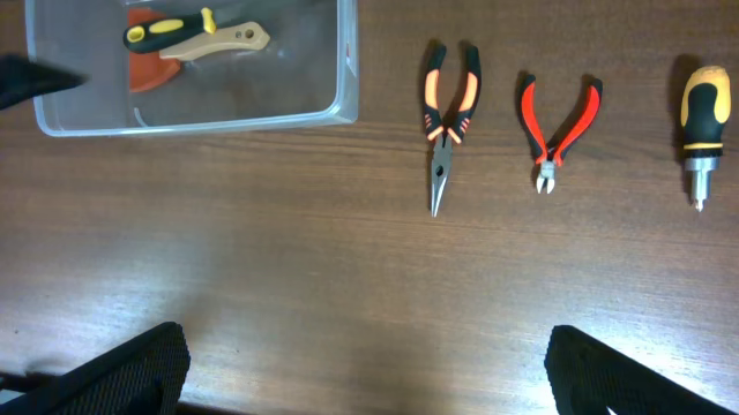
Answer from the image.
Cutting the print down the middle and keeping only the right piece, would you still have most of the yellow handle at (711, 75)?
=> Yes.
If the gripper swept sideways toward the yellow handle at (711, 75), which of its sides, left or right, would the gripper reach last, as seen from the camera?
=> Right.
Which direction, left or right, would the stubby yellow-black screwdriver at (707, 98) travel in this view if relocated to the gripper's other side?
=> Left.
